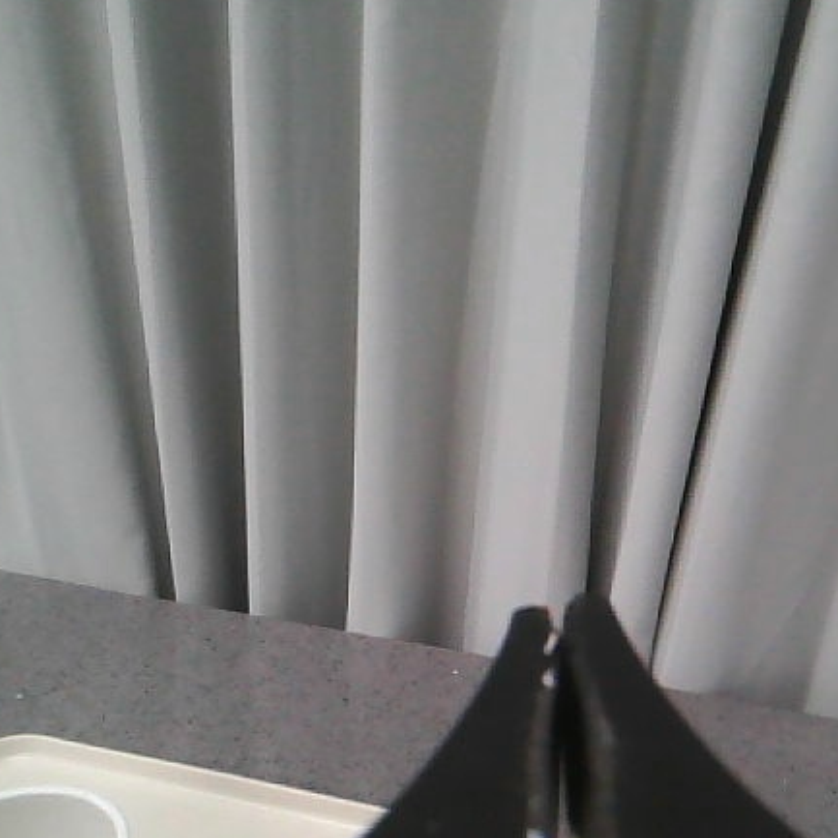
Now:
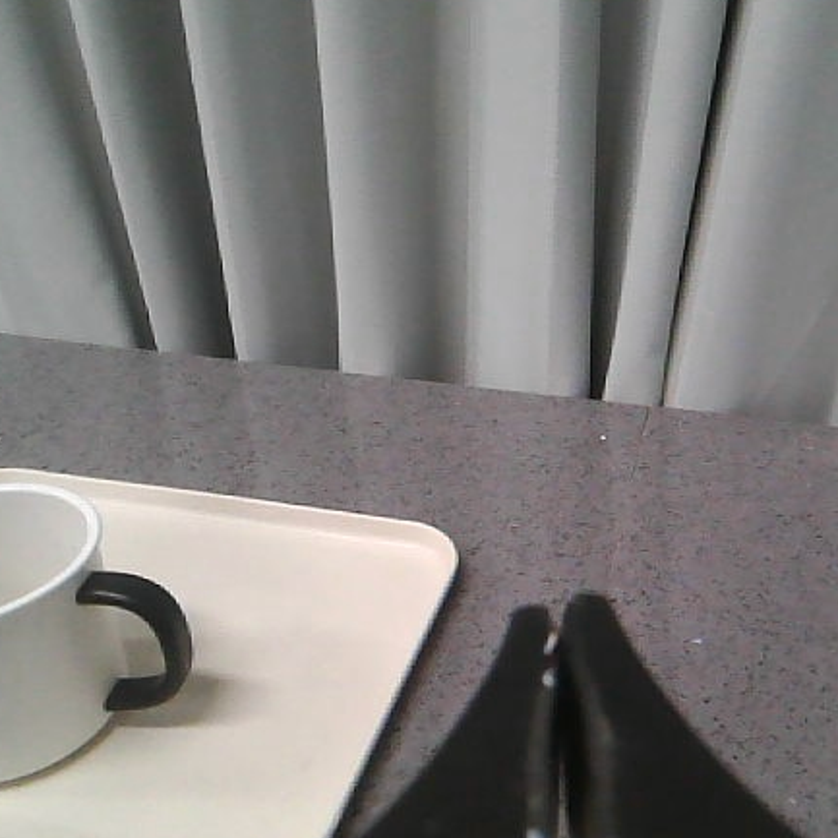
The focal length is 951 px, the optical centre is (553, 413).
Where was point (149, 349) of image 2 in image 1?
[169, 599]
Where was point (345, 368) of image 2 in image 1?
[351, 627]
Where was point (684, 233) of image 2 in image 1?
[672, 529]
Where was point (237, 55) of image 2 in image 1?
[282, 353]
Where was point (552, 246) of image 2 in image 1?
[552, 533]
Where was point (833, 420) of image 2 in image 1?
[810, 708]
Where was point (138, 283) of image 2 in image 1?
[165, 535]
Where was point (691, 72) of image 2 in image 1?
[681, 399]
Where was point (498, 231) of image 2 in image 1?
[503, 514]
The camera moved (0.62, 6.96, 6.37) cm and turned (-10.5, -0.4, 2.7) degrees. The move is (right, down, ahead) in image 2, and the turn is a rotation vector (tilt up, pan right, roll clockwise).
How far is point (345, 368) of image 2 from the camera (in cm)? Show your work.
Same point in image 1: (351, 627)
Lens distortion: small
Without the rotation = (351, 627) rotated by (10.5, 0.4, -2.7) degrees = (369, 458)
Shift in y = 458 - 368 = 90 px
Pixels from centre = 458 - 413 = 45 px
Depth = (focal length * move down - pixels from centre * move ahead) / shift = (951 * 6.96 - 45 * 6.37) / 90 = (6618.96 - 286.65) / 90 = 6332.31 / 90 = 70.4 cm
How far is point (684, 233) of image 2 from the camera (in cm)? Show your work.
Same point in image 1: (672, 529)
Lens distortion: small
Without the rotation = (672, 529) rotated by (10.5, 0.4, -2.7) degrees = (679, 348)
Shift in y = 348 - 233 = 115 px
Pixels from centre = 348 - 413 = -65 px
Depth = (focal length * move down - pixels from centre * move ahead) / shift = (951 * 6.96 - (-65) * 6.37) / 115 = (6618.96 - (-414.05)) / 115 = 7033.01 / 115 = 61.2 cm
